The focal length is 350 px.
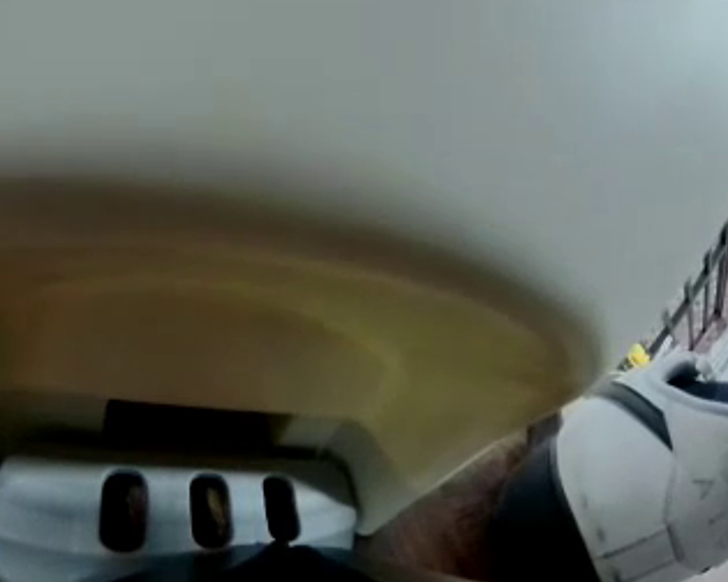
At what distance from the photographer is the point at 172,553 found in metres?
0.074

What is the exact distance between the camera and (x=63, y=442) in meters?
0.079

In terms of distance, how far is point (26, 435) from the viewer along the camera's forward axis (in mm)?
76

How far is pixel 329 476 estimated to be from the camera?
11.0cm

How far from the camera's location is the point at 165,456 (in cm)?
8.8

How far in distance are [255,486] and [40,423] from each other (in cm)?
7.7

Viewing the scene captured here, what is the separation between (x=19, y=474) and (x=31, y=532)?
20 mm

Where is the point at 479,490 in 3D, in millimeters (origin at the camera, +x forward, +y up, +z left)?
(219, -135, -87)

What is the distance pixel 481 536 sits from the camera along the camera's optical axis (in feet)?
0.607

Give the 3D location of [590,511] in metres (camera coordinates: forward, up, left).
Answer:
(0.134, -0.095, -0.111)

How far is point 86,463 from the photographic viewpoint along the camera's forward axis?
7.7 centimetres

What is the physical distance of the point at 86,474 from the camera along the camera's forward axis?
0.075 m

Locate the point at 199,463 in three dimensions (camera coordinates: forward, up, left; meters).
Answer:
(0.091, -0.053, 0.050)

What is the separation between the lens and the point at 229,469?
0.094 metres
